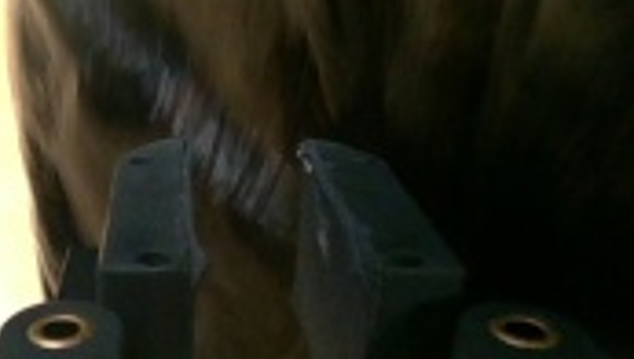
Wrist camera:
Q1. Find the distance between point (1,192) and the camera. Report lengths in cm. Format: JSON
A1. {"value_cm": 21.4}

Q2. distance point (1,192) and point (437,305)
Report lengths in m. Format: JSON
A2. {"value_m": 0.168}

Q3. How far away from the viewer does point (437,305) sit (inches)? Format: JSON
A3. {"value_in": 3.1}

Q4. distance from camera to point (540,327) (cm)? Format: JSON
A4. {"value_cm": 7.6}

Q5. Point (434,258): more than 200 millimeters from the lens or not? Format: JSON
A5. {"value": false}

